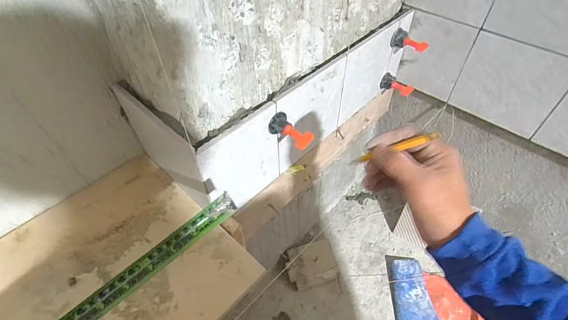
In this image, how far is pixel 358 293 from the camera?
0.764 metres

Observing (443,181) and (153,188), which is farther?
(153,188)

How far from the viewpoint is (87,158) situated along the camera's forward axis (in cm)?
47.6

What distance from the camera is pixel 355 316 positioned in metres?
0.730

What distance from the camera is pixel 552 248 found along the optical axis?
0.670 m

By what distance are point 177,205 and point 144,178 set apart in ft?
0.265

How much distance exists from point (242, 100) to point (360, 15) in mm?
244

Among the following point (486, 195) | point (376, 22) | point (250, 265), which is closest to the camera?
point (250, 265)

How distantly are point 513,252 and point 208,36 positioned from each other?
330mm

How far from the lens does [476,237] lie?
0.877ft

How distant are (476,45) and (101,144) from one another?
2.034 ft

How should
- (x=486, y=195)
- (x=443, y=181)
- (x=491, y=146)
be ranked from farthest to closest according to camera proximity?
(x=486, y=195), (x=491, y=146), (x=443, y=181)

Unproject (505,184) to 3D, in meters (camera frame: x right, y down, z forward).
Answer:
(0.464, 0.052, 0.665)

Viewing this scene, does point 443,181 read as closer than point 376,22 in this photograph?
Yes

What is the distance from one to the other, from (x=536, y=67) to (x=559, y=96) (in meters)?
0.059

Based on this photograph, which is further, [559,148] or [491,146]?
[491,146]

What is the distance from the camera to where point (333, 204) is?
90.1 centimetres

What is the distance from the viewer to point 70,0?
361 mm

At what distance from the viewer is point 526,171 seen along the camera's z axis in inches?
24.27

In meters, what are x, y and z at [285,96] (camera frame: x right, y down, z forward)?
(0.002, -0.082, 0.414)

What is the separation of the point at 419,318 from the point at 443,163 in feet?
1.821

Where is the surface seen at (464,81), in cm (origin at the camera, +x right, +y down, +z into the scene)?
(32.5, -14.1, 57.1)

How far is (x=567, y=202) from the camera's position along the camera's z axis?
0.595m
